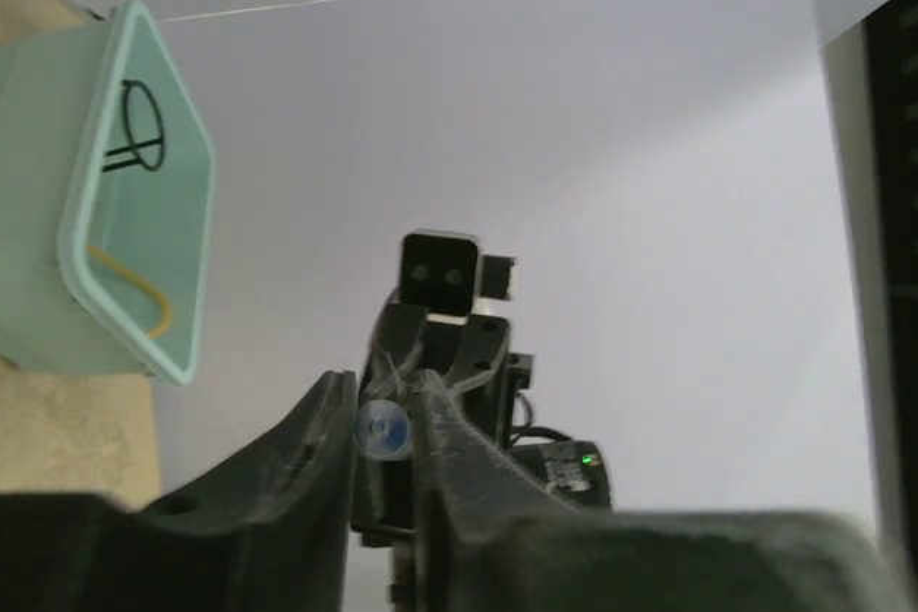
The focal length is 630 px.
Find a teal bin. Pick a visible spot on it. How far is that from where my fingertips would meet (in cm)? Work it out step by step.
Where the fingertips would meet: at (383, 382), depth ≈ 14.8 cm
Teal bin: at (56, 243), depth ≈ 40.0 cm
Ahead = object depth - fingertip depth = 40.0 - 14.8 = 25.2 cm
Right of the fingertips ≈ -22.3 cm
Down from the fingertips ≈ -4.5 cm
Distance = √(ahead² + right² + down²) = √(25.2² + (-22.3)² + (-4.5)²) = 33.9 cm
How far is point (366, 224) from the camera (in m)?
0.820
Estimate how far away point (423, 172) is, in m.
0.819
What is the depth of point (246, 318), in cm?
82.1
